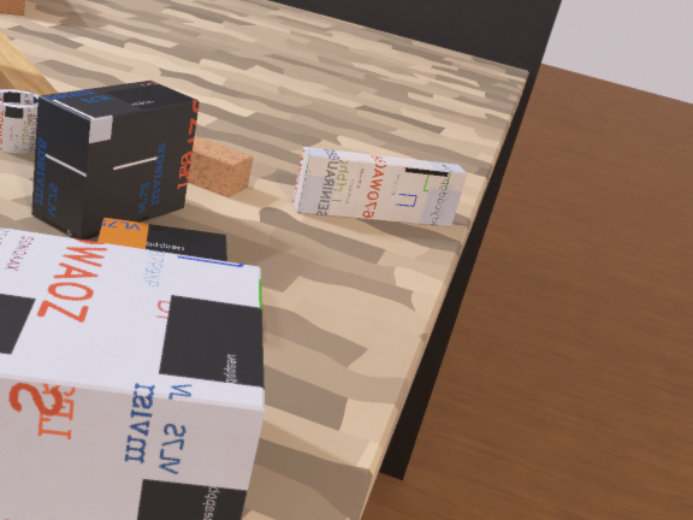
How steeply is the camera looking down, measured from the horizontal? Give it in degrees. 25°
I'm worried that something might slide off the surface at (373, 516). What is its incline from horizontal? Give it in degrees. 0°
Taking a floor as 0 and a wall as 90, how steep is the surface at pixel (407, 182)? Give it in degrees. 90°
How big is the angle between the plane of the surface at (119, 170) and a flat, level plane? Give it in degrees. 90°
